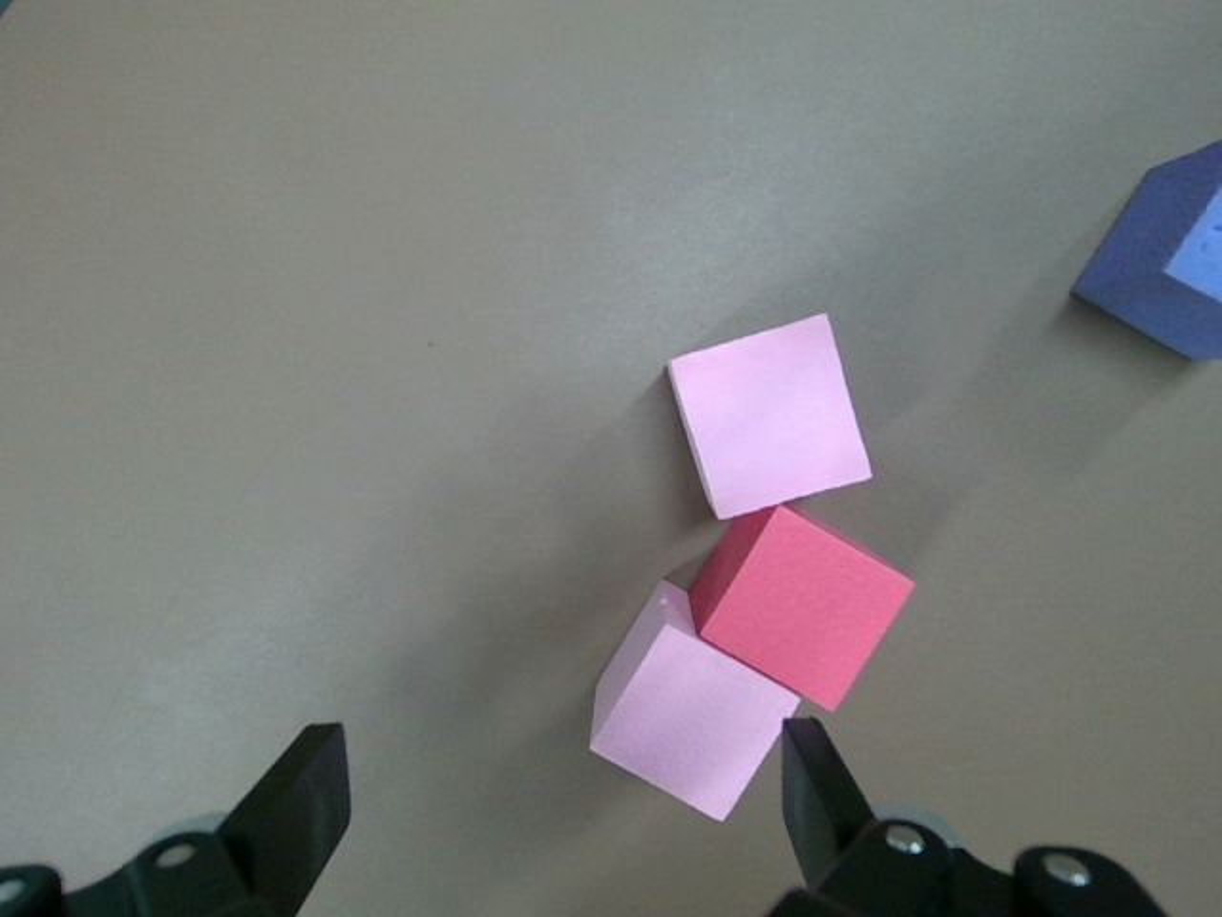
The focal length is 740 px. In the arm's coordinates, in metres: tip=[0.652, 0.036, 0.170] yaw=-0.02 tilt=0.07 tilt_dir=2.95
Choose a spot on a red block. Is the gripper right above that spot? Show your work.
Red block: pixel (799, 602)
Where the gripper would land: (613, 552)
Offset right in the image ≈ 0.072 m
Offset up in the image ≈ -0.005 m
Image right, in the arm's axes = (cos(yaw), sin(yaw)) = (cos(-0.02), sin(-0.02)) = (1.000, -0.020)
Image up, in the arm's axes = (-sin(yaw), cos(yaw)) = (0.020, 1.000)
Move = offset right × image right + offset up × image up = 0.072 × (1.000, -0.020) + (-0.005) × (0.020, 1.000) = (0.072, -0.006) m
Target = tip + move = (0.652, 0.036) + (0.072, -0.006) = (0.724, 0.030) m
Length of the move = √(0.072² + (-0.006)²) = 0.072 m
Lined up (within 0.02 m)? 0.072 ≥ 0.02, so no
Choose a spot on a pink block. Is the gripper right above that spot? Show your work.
Pink block: pixel (684, 717)
Where the gripper would land: (613, 552)
Offset right in the image ≈ 0.030 m
Offset up in the image ≈ -0.049 m
Image right, in the arm's axes = (cos(yaw), sin(yaw)) = (cos(-0.02), sin(-0.02)) = (1.000, -0.020)
Image up, in the arm's axes = (-sin(yaw), cos(yaw)) = (0.020, 1.000)
Move = offset right × image right + offset up × image up = 0.030 × (1.000, -0.020) + (-0.049) × (0.020, 1.000) = (0.029, -0.050) m
Target = tip + move = (0.652, 0.036) + (0.029, -0.050) = (0.681, -0.014) m
Length of the move = √(0.029² + (-0.050)²) = 0.058 m
Lined up (within 0.02 m)? 0.058 ≥ 0.02, so no
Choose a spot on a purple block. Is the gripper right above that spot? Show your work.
Purple block: pixel (1152, 276)
Where the gripper would land: (613, 552)
Offset right in the image ≈ 0.200 m
Offset up in the image ≈ 0.114 m
Image right, in the arm's axes = (cos(yaw), sin(yaw)) = (cos(-0.02), sin(-0.02)) = (1.000, -0.020)
Image up, in the arm's axes = (-sin(yaw), cos(yaw)) = (0.020, 1.000)
Move = offset right × image right + offset up × image up = 0.200 × (1.000, -0.020) + 0.114 × (0.020, 1.000) = (0.202, 0.110) m
Target = tip + move = (0.652, 0.036) + (0.202, 0.110) = (0.854, 0.146) m
Length of the move = √(0.202² + 0.110²) = 0.230 m
Lined up (within 0.02 m)? 0.230 ≥ 0.02, so no
